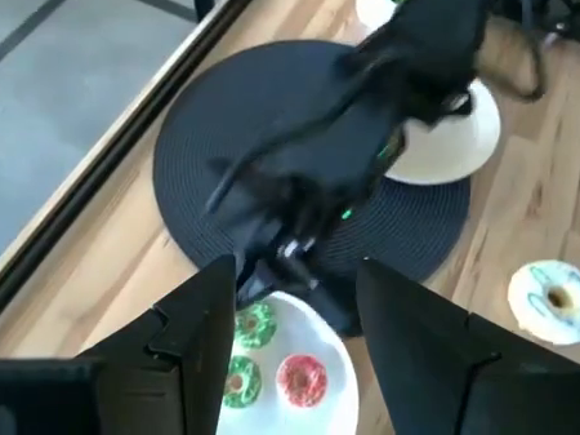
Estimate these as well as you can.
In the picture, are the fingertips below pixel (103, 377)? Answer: No.
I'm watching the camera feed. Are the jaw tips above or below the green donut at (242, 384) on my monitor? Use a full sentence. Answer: The jaw tips appear above the green donut at (242, 384) in the image.
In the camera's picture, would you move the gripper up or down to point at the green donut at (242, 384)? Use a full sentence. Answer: In the wrist camera frame, the gripper points at the green donut at (242, 384) by going down.
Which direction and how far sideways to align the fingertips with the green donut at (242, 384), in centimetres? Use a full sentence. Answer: Centering the tool tip on the green donut at (242, 384) calls for a sideways translation of 3.3 centimeters left.
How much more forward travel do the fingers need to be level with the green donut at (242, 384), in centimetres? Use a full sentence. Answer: The green donut at (242, 384) lies ahead of the gripper tips, along the gripper axis, by 20.7 centimeters.
